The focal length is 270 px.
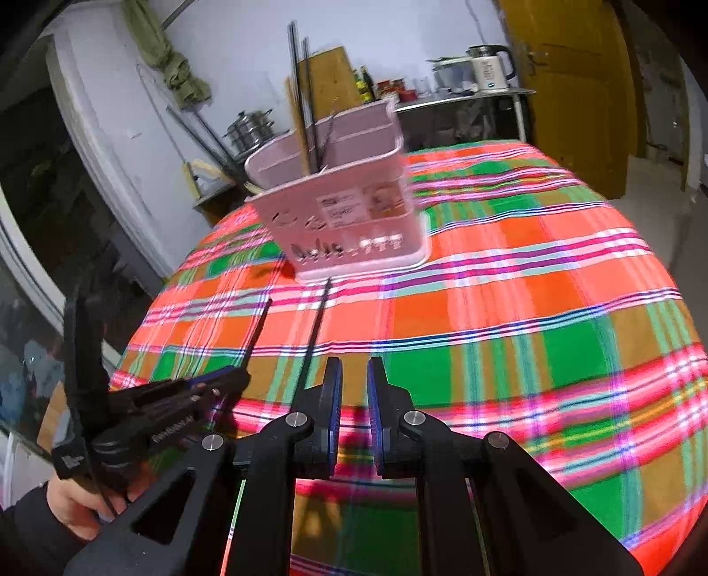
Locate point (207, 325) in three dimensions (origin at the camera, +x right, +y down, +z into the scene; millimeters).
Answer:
(-175, 34, 297)

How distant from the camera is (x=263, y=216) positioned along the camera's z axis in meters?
0.237

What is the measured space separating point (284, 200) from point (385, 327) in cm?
13.6

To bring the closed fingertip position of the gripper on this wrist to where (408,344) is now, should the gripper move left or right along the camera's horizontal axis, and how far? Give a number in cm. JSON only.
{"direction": "right", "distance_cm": 3.9}

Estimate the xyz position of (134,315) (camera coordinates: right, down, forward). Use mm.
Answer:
(-2205, 180, 2111)

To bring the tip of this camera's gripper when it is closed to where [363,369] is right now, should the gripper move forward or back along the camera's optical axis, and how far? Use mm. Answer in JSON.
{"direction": "forward", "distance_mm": 59}

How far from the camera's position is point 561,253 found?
0.596 ft

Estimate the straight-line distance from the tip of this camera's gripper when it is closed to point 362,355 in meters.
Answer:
0.068

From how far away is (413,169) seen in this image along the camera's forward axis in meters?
0.426

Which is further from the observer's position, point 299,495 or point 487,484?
point 299,495

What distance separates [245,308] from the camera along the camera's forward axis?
0.291 m

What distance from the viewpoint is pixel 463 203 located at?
28.1cm

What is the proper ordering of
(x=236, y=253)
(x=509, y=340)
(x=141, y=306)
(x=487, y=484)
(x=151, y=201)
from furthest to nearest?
(x=141, y=306), (x=151, y=201), (x=236, y=253), (x=509, y=340), (x=487, y=484)

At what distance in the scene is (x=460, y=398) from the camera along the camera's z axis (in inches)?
5.80

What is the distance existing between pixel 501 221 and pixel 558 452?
0.711 ft

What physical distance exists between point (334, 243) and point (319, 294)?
52 millimetres

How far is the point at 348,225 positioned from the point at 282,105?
1586mm

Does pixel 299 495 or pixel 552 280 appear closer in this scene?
pixel 299 495

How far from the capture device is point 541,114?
2.846 ft

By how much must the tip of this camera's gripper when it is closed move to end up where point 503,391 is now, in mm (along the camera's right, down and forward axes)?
(90, 20, 9)

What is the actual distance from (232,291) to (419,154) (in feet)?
1.382

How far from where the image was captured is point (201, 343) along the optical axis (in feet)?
0.916

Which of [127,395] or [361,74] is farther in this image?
[361,74]

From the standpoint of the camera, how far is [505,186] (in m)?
0.277

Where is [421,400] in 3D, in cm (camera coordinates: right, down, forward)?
(4.3, 6.4, 15.7)

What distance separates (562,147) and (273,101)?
1672 mm

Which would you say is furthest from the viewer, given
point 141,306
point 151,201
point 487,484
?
point 141,306
